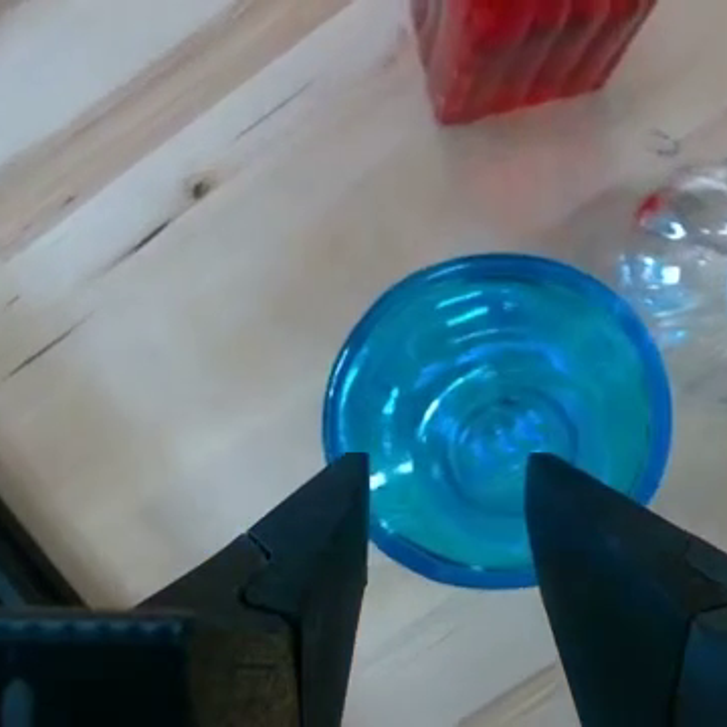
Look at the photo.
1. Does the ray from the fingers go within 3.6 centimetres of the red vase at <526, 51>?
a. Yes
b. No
b.
